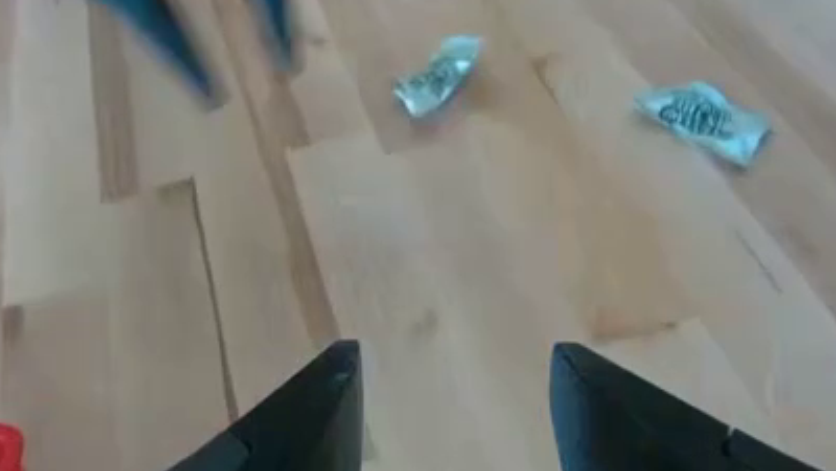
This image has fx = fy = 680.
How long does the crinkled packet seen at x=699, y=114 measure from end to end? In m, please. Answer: approximately 0.052 m
